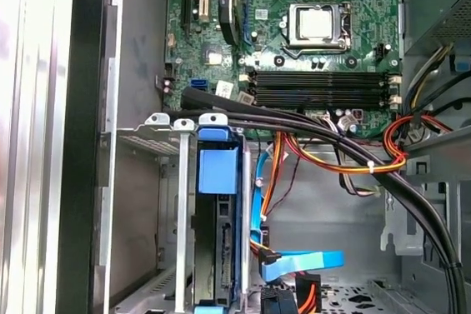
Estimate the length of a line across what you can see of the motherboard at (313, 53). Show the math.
True size ≈ 24.7 cm
Edges: (166, 53), (399, 53)
Size in pixels = 399 - 166 = 233 px
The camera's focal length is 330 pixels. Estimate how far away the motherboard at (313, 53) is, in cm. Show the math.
Distance = focal length * true size / size in pixels = 330 * 24.7 / 233 = 35.0 cm
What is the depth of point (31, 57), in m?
0.371
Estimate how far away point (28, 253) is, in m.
0.357
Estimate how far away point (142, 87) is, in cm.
29.7
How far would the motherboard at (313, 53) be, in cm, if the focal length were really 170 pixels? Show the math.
Distance = focal length * true size / size in pixels = 170 * 24.7 / 233 = 18.0 cm
